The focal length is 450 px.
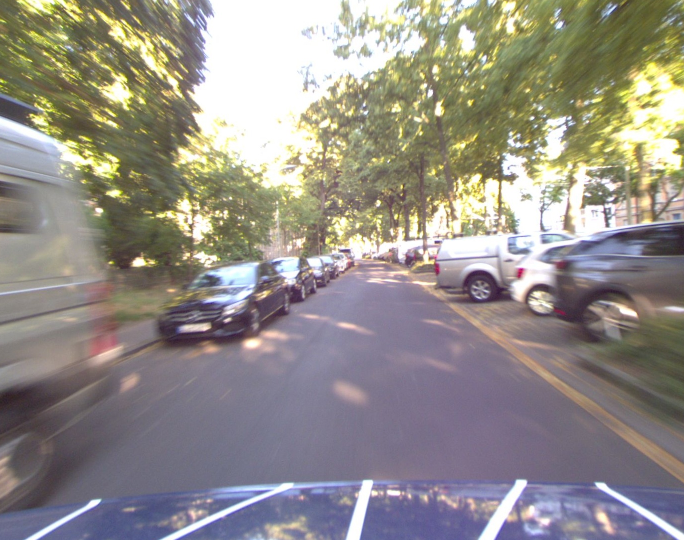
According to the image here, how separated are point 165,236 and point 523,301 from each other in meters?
14.0

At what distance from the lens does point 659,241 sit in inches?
224

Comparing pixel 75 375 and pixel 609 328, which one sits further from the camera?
pixel 609 328

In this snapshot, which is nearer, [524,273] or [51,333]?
[51,333]

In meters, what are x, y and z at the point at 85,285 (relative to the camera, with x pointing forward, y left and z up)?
(3.80, 2.04, -0.12)

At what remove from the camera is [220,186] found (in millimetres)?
15490

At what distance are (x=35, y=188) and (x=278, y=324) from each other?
25.5 feet

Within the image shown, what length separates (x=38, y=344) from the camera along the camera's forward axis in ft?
10.4

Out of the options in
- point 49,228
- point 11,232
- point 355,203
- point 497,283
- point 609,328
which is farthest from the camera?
point 355,203

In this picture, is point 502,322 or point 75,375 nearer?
point 75,375

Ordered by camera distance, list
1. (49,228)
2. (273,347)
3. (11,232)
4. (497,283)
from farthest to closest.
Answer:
(497,283), (273,347), (49,228), (11,232)

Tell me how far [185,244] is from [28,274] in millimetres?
14716

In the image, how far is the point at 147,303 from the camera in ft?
46.1

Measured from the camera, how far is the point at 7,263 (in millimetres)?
3033

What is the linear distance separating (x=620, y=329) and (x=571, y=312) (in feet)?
2.10

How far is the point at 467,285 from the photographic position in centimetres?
1239

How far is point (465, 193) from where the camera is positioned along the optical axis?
47228mm

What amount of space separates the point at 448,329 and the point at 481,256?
3451 millimetres

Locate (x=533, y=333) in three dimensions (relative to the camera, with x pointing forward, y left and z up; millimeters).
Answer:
(8004, -3486, -1121)

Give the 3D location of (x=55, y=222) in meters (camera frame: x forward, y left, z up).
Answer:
(3.52, 2.11, 0.36)

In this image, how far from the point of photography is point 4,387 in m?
2.90

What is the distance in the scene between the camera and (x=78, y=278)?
369 centimetres

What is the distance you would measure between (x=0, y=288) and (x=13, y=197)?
0.64 meters
